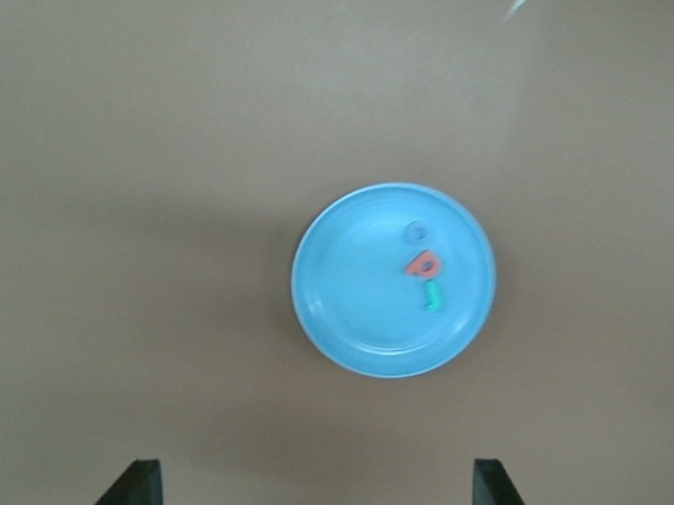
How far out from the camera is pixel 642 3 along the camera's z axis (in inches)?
19.08

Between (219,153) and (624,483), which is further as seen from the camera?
(624,483)

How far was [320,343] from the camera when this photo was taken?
0.531m

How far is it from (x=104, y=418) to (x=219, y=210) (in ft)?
0.871

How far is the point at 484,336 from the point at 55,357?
1.487 ft

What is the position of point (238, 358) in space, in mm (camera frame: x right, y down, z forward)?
(-103, 113, 558)

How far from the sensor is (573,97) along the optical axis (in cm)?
50.3

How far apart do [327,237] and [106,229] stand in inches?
8.64

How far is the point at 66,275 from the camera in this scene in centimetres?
53.9

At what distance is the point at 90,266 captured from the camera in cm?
53.7

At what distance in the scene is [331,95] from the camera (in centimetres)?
50.3

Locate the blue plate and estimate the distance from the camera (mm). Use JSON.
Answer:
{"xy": [362, 294], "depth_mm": 535}

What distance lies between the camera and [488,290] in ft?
1.697

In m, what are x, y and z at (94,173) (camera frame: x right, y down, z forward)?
(-0.234, -0.076, 0.518)

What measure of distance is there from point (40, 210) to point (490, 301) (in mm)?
454

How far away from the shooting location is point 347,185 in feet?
1.708

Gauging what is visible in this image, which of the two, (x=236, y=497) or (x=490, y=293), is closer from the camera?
(x=490, y=293)

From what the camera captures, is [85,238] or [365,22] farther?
[85,238]
